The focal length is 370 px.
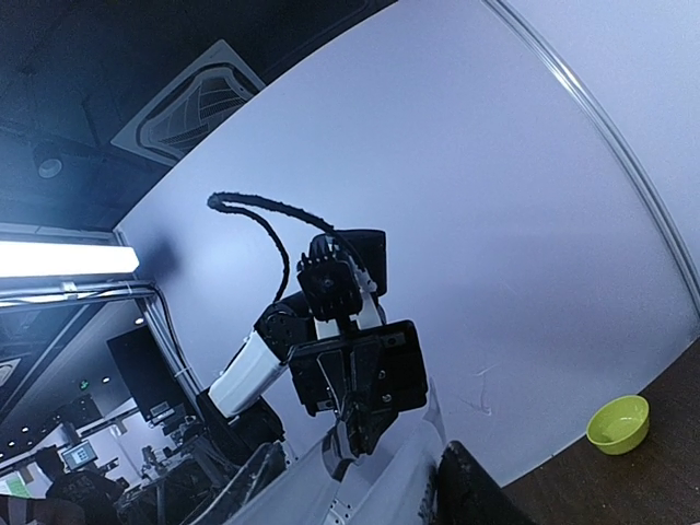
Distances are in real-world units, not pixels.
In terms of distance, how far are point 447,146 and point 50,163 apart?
224.7cm

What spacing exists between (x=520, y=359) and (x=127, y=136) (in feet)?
7.937

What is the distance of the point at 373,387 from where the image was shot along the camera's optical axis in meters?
0.232

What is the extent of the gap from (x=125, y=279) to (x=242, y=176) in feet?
1.089

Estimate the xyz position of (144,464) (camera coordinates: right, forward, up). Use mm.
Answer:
(-2128, 2933, -2063)

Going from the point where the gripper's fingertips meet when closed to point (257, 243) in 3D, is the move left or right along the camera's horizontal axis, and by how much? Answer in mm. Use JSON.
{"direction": "left", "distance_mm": 197}

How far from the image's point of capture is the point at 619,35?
16.16 inches

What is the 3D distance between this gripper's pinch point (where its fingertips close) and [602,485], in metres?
0.564

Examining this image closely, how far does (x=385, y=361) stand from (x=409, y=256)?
0.399m

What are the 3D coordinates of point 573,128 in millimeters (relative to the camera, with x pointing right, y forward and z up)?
(425, 608, 256)

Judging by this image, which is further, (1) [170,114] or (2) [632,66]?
(1) [170,114]

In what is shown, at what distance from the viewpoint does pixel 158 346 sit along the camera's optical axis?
2.430 feet

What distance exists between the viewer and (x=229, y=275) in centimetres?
73.4

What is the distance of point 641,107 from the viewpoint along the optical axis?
0.473 meters

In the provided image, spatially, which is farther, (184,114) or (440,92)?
(184,114)

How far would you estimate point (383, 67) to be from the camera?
672 mm

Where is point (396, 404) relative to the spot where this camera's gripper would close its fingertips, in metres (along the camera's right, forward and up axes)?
(0.030, 0.179, -0.057)

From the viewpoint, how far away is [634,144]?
0.548m

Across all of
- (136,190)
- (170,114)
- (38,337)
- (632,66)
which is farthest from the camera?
(38,337)

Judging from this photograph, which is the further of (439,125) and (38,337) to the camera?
(38,337)

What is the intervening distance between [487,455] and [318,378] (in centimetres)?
55.1

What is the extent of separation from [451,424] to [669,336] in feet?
1.641

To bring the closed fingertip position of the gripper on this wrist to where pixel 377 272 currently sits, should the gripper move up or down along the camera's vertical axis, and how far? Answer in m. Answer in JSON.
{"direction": "up", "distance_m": 0.043}

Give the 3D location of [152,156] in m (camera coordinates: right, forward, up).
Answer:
(-1.414, 2.252, 0.714)

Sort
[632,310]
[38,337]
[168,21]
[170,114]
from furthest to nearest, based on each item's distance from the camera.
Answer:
[38,337] → [170,114] → [168,21] → [632,310]

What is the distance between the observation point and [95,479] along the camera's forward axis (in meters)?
2.077

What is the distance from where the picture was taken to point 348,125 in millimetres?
686
